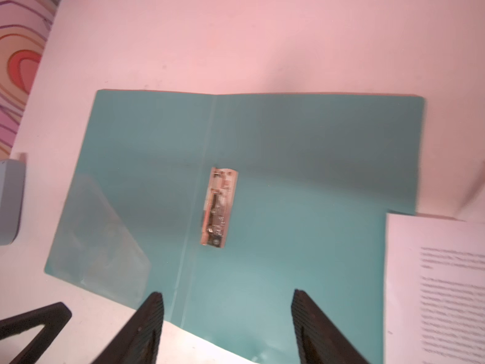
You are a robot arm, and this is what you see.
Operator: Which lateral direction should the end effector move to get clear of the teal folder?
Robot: left
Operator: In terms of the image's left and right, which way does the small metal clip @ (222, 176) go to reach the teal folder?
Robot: right
